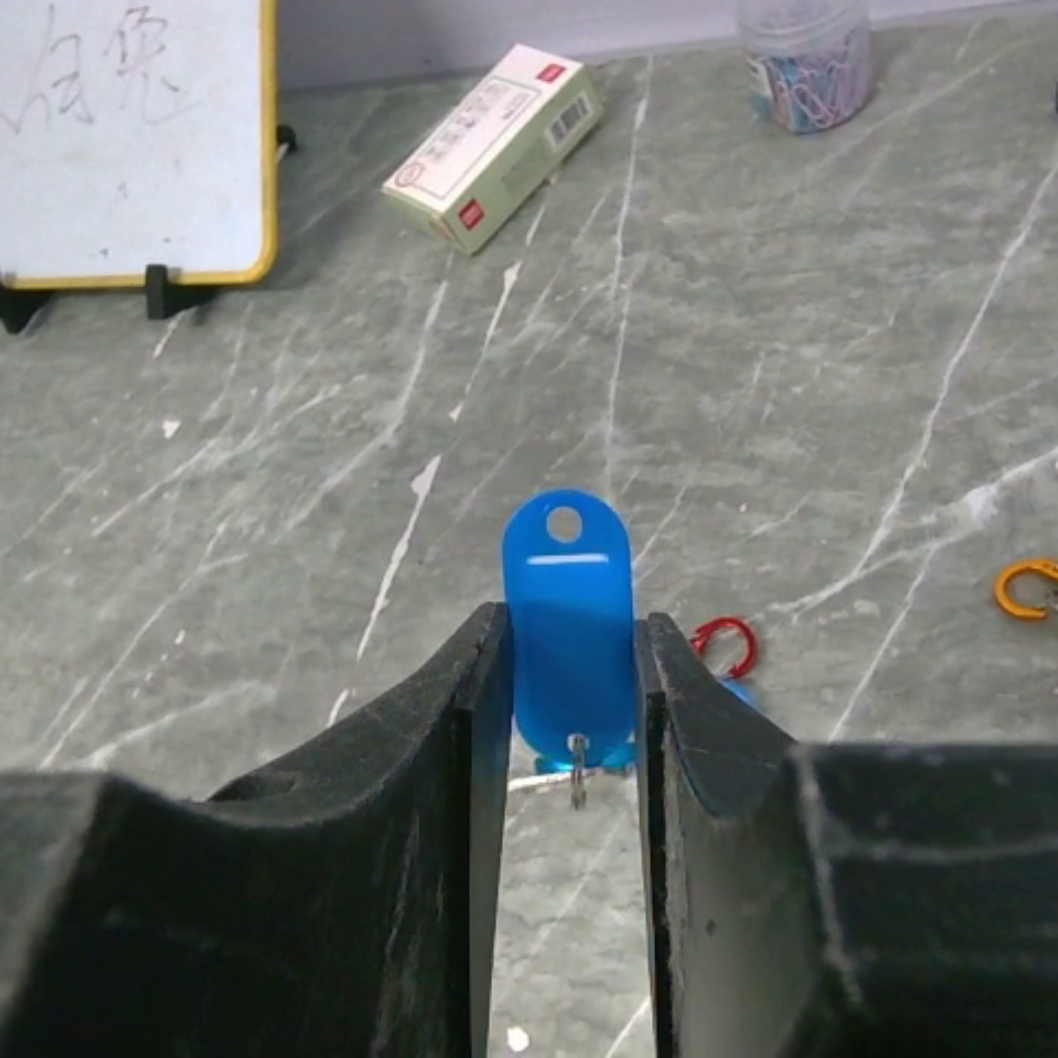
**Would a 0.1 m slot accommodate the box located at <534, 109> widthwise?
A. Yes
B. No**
A

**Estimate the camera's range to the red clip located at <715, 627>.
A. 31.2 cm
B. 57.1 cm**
A

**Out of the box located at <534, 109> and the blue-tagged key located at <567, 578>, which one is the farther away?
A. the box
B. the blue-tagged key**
A

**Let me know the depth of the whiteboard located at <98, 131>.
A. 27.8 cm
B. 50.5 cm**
B

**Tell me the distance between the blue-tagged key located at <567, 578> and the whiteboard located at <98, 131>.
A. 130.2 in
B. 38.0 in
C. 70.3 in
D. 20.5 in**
D

